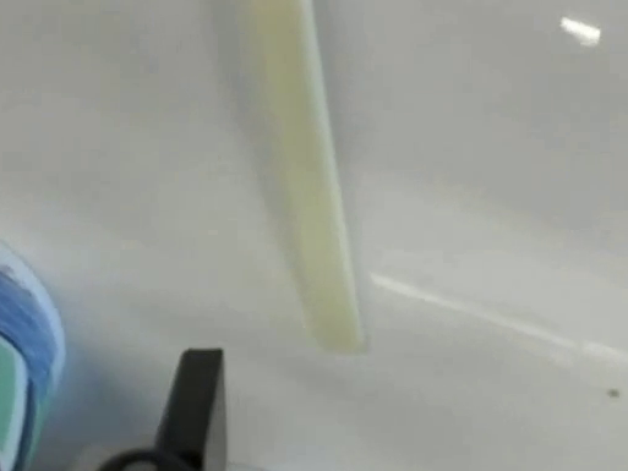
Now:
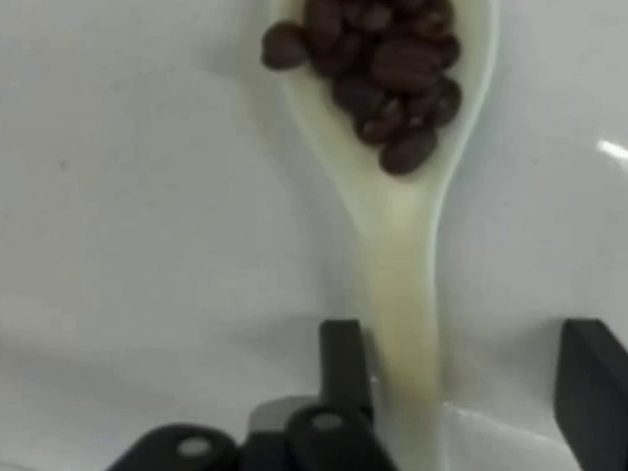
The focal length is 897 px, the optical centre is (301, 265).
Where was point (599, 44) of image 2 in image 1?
out of view
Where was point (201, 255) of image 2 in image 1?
out of view
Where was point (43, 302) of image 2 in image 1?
out of view
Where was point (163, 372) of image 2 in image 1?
[74, 116]
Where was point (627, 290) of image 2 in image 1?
[496, 14]
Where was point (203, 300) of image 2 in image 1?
[106, 41]
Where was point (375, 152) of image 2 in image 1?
out of view
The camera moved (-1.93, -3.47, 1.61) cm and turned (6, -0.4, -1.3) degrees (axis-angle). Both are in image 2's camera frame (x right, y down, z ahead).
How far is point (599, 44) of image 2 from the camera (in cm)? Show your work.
Match in image 1: out of view, so can't triangulate
Depth by eye ≈ 15.0 cm
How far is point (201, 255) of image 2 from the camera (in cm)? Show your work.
Match in image 1: out of view, so can't triangulate
Depth by eye ≈ 17.1 cm
